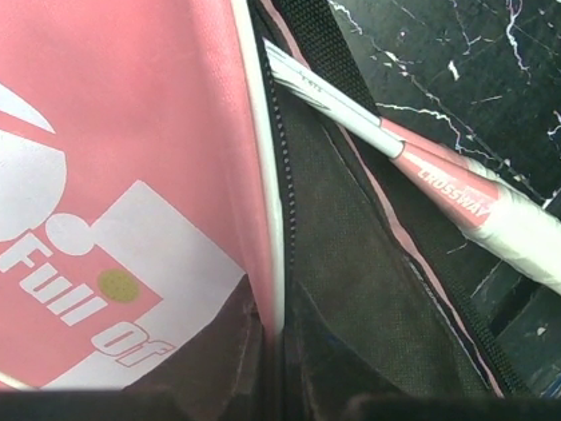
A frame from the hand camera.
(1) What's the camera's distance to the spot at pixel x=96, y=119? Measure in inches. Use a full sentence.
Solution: The spot at pixel x=96, y=119 appears at a camera distance of 7.3 inches.
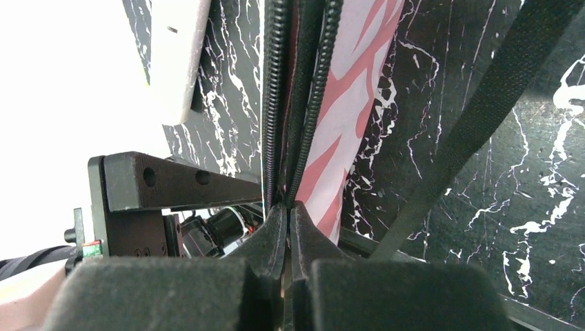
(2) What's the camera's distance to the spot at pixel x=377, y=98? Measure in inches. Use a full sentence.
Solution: The spot at pixel x=377, y=98 appears at a camera distance of 10.6 inches.
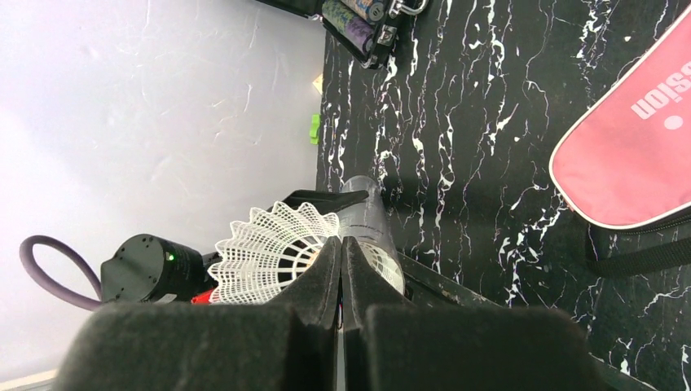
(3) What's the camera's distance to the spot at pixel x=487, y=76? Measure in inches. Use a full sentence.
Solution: The spot at pixel x=487, y=76 appears at a camera distance of 16.4 inches.
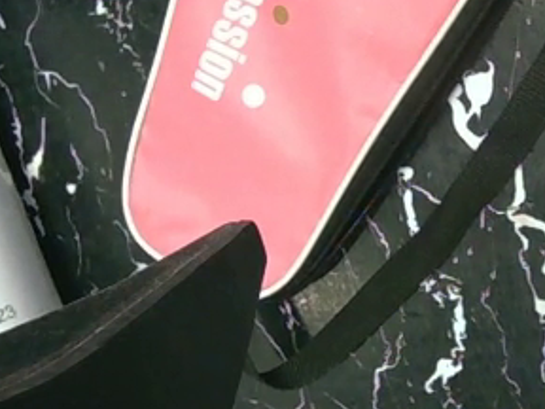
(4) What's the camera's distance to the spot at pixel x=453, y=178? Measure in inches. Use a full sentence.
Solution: The spot at pixel x=453, y=178 appears at a camera distance of 13.7 inches.
